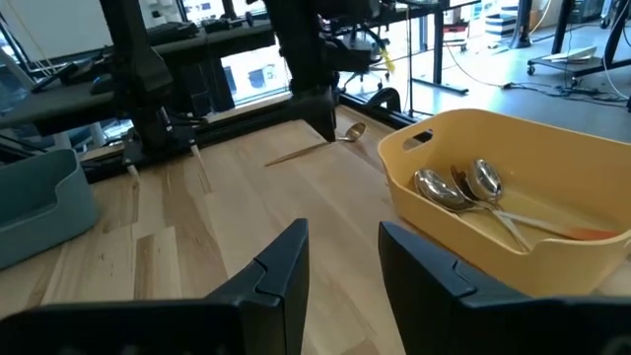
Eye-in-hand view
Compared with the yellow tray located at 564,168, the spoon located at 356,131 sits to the left in the photo.
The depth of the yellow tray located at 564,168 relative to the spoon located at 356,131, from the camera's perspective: closer.
